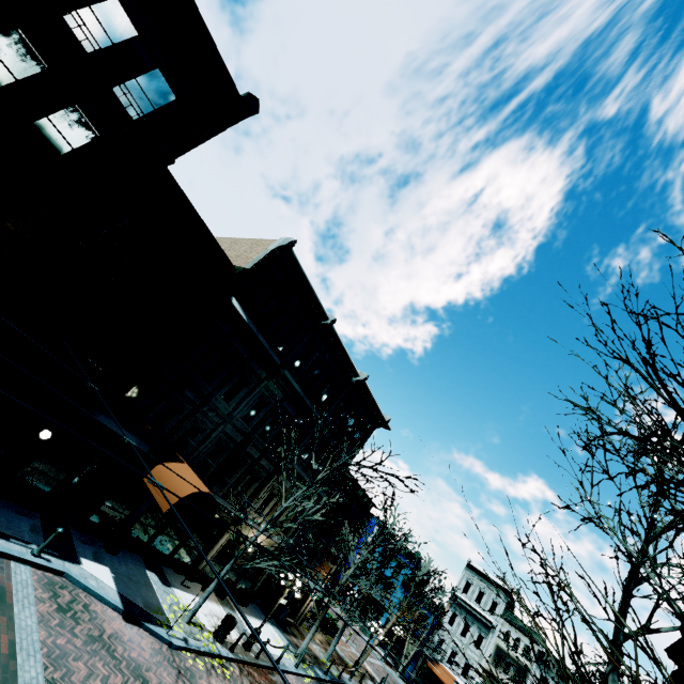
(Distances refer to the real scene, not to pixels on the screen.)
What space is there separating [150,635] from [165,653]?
77 centimetres

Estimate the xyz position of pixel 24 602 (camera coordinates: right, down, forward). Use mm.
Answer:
(-8200, 6712, 8820)

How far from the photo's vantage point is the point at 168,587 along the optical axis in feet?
48.9

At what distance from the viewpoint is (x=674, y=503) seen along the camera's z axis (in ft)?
31.7

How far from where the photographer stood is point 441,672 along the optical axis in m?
36.2

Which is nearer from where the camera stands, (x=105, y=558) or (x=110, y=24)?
(x=110, y=24)

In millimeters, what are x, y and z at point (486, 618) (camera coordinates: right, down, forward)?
(16382, 31252, 38688)

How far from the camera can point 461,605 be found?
134 feet

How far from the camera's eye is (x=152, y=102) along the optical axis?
11.6m

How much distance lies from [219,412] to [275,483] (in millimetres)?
6321

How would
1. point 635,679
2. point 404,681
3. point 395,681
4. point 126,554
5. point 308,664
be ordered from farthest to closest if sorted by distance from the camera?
point 404,681 → point 395,681 → point 308,664 → point 126,554 → point 635,679

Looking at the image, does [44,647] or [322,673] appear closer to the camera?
[44,647]

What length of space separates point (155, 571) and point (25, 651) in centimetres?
824

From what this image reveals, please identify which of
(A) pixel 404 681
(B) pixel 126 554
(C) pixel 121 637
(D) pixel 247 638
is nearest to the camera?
(C) pixel 121 637

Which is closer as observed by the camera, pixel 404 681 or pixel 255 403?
pixel 255 403

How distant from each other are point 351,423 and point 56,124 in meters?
20.3

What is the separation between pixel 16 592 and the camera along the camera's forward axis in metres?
8.89

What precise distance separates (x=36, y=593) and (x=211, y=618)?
861 centimetres

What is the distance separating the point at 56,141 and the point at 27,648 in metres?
13.3

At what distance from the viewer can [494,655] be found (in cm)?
3669

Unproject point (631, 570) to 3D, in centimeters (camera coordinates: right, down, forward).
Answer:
(797, 629, 943)

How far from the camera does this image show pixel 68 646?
8.74 meters

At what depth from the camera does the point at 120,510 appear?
1422 cm
